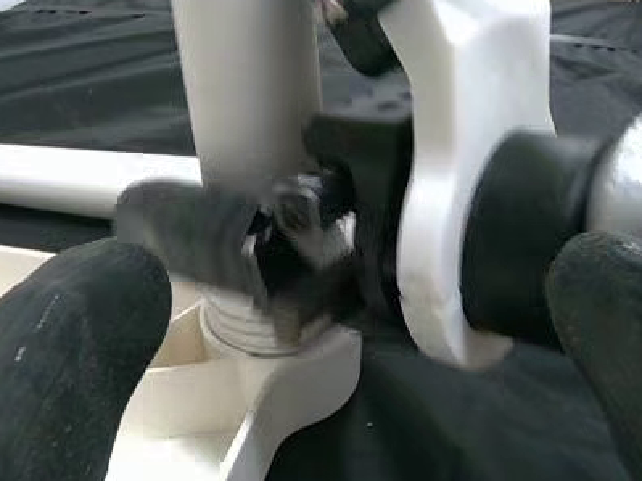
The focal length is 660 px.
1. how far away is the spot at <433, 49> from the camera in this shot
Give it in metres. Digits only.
0.130
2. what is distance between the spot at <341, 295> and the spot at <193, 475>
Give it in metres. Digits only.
0.073
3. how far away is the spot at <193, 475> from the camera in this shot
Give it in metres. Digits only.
0.193
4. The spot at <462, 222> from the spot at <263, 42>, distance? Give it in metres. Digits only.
0.074
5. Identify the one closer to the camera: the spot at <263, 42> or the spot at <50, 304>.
spot at <50, 304>
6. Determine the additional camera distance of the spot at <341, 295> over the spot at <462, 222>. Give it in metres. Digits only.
0.035
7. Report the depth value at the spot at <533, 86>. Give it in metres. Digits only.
0.150
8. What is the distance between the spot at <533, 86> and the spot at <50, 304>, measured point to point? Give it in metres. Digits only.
0.120
